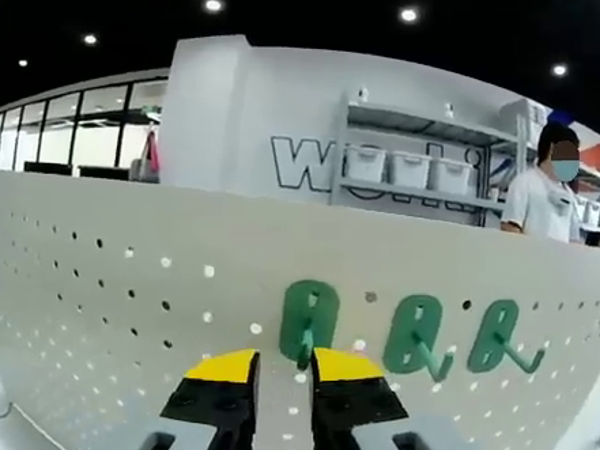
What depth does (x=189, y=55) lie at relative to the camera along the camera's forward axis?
229.5 cm

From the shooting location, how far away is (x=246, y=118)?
2.546m

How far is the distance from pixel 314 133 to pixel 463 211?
1.582 meters

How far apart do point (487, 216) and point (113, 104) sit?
188.12 inches

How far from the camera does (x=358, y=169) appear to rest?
2.018 m

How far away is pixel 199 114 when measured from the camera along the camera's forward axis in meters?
2.334

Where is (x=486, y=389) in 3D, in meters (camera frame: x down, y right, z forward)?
(0.101, 0.116, 0.127)

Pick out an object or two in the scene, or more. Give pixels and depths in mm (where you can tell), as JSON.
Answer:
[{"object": "pegboard", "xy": [114, 276], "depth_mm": 144}, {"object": "standing person", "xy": [548, 201]}]

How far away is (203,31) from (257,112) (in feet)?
3.865

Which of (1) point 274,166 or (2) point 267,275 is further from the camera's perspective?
(1) point 274,166

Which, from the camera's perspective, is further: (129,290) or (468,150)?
(468,150)

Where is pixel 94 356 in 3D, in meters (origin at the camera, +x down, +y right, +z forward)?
(0.099, -0.149, 0.155)

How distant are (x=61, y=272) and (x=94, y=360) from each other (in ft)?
0.230

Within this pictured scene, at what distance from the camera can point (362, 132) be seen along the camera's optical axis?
2.479 meters

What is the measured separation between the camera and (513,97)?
7.591 feet

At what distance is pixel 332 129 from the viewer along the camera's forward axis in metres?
2.504

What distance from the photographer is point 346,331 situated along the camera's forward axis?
132mm
